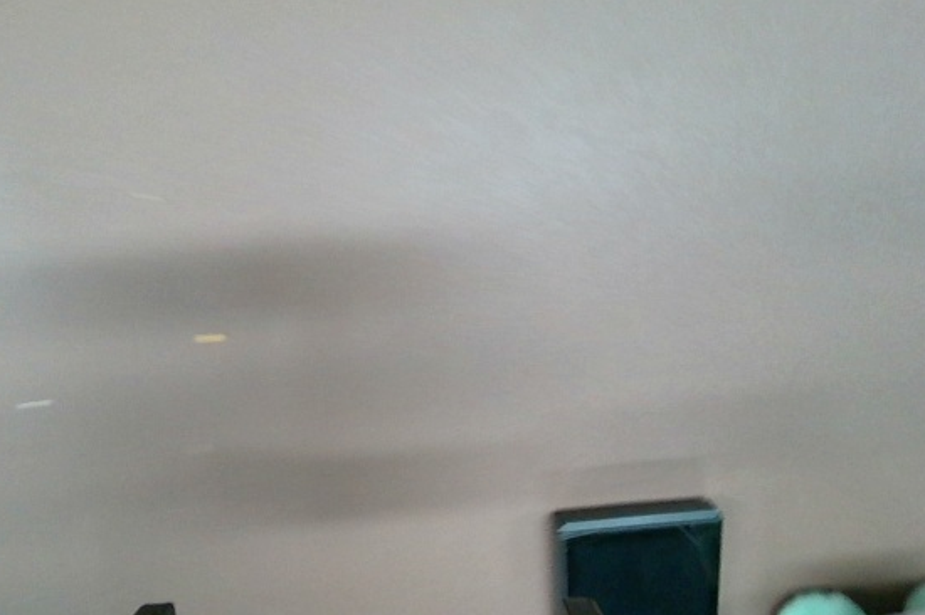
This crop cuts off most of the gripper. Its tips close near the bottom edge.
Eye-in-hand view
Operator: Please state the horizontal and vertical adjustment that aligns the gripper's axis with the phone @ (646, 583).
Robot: Right: 116 mm, down: 47 mm.
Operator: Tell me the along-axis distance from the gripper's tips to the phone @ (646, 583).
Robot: About 118 mm.
